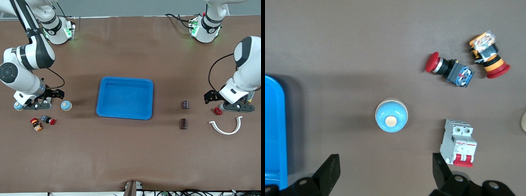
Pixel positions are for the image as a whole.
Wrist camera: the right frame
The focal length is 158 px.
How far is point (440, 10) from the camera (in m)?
0.28
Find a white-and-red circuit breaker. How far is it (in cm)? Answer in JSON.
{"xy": [458, 143], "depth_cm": 26.3}
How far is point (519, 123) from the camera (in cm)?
32.2
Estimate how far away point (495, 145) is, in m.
0.33
